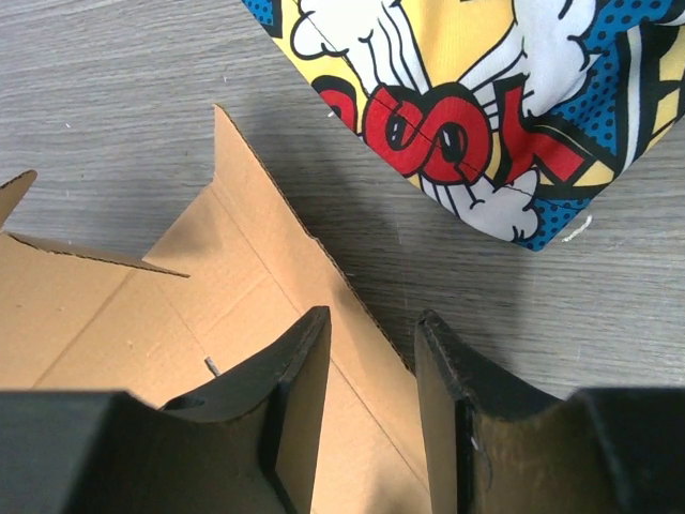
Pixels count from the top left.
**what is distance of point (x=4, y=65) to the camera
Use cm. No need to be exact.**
27cm

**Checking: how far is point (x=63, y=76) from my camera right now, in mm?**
248mm

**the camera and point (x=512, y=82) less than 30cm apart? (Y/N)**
Y

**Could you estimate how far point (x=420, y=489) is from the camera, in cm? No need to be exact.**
20cm

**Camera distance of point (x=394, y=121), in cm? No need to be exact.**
17cm

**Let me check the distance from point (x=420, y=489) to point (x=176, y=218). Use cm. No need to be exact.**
17cm

